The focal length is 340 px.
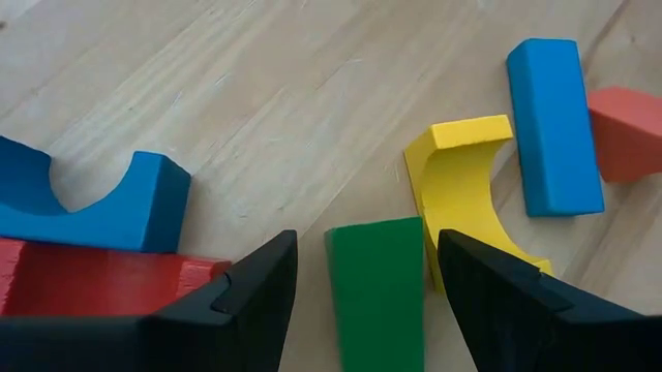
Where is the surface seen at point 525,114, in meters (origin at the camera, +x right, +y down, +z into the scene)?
(0.081, -0.032, 0.140)

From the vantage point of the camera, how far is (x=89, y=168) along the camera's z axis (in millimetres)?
122

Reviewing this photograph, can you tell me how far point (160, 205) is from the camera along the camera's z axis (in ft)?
0.331

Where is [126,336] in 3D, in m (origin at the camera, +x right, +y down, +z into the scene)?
(-0.023, 0.016, 0.036)

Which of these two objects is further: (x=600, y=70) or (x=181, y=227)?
(x=600, y=70)

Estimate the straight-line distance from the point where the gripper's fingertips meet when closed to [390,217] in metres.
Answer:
0.030

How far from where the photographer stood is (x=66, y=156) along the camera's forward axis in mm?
122

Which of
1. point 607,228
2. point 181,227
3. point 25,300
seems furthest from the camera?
point 607,228

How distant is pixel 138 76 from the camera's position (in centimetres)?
13.0

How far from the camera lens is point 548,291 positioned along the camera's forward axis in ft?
0.210

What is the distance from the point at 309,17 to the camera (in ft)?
0.474

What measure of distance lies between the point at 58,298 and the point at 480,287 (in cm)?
11.9

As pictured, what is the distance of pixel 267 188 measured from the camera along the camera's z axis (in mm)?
130

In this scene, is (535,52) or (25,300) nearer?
(25,300)

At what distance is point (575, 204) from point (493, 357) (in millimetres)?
87

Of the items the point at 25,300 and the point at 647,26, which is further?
the point at 647,26

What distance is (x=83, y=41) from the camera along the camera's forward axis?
0.423 ft

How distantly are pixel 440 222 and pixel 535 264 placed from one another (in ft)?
0.111

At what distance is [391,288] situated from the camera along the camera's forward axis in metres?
0.113

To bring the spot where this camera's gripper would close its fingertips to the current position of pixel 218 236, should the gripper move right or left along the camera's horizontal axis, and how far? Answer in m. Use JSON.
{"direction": "left", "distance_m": 0.053}

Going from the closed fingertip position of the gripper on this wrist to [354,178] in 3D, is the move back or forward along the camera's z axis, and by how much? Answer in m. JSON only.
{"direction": "forward", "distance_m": 0.026}

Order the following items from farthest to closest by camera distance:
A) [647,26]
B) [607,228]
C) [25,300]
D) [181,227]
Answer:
[647,26]
[607,228]
[181,227]
[25,300]

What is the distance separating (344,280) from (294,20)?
0.110 m

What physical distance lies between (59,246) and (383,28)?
5.70 inches

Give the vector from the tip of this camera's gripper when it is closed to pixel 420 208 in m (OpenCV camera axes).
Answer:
(0.024, -0.012, 0.023)

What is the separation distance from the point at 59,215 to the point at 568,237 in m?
0.187

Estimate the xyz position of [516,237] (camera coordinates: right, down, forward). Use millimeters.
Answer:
(78, 20, 141)
